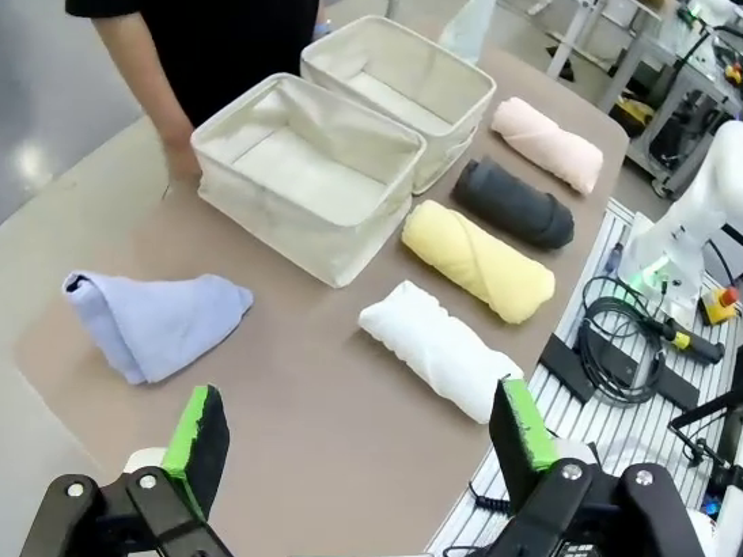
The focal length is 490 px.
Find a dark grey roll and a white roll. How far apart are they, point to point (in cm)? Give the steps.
Dark grey roll: at (497, 196), depth ≈ 74.7 cm
White roll: at (433, 341), depth ≈ 59.7 cm
Offset across the image ≈ 24.0 cm
Depth offset = 74.7 - 59.7 = 15.0 cm
Distance = sqrt(offset across the image^2 + depth offset^2) = sqrt(24.0^2 + 15.0^2) = 28.3 cm
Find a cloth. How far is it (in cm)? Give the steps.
Position in the image: (512, 283)
Edge pixels: (413, 212), (539, 304)
Size in the image = sqrt((539 - 413)^2 + (304 - 212)^2) = 156 px
Physical size ≈ 22.5 cm
Depth = focal length * physical size / size in the image = 490 * 22.5 / 156 = 70.7 cm
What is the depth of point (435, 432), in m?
0.61
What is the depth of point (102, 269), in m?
0.65
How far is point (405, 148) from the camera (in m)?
0.71
